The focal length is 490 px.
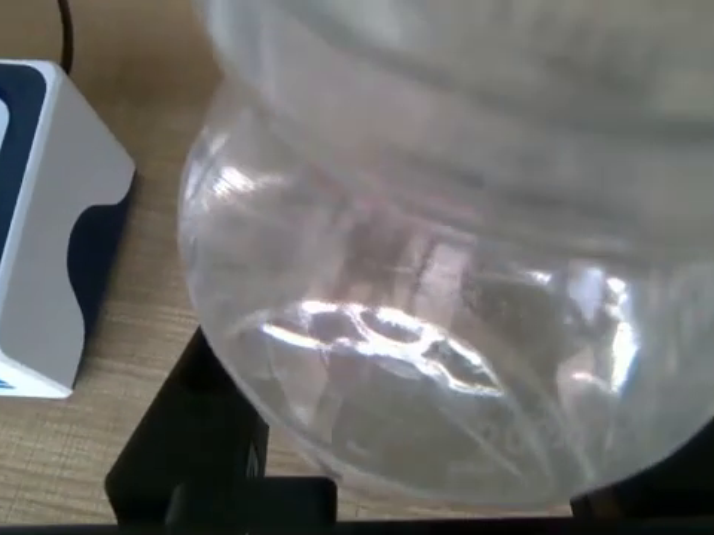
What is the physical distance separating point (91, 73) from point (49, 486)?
8.30 inches

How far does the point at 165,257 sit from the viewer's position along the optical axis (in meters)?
0.218

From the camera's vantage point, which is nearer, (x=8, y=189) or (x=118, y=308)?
(x=8, y=189)

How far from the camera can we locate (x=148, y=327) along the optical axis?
0.670 feet

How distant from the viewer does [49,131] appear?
0.167m

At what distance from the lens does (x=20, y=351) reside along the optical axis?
0.159m

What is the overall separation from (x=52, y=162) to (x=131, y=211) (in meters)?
0.059

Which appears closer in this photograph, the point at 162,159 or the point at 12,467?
the point at 12,467

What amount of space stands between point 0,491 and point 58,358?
0.054 meters

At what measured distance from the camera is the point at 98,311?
0.672 ft

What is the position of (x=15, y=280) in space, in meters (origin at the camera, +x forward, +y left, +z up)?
(0.153, 0.109, -0.004)

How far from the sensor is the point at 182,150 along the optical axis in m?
0.244

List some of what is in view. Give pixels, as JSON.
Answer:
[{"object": "clear bottle", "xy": [476, 327]}]

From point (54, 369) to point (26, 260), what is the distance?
4.4cm

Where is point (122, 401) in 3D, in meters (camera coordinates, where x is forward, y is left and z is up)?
(0.191, 0.093, -0.054)

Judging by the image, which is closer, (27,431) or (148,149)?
(27,431)

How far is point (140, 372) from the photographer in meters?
0.196

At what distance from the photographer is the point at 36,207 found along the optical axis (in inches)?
6.37
